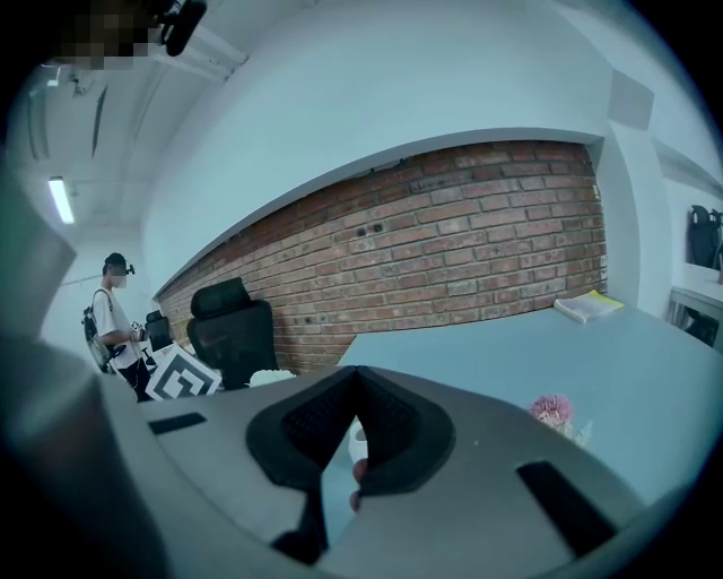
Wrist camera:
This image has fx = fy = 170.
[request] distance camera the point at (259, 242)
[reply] 89 centimetres
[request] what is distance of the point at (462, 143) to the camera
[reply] 44 centimetres
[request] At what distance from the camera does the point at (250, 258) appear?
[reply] 94 centimetres
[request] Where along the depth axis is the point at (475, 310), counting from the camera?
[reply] 60 centimetres
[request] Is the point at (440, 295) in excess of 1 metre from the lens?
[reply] no
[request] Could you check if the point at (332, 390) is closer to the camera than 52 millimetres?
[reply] no
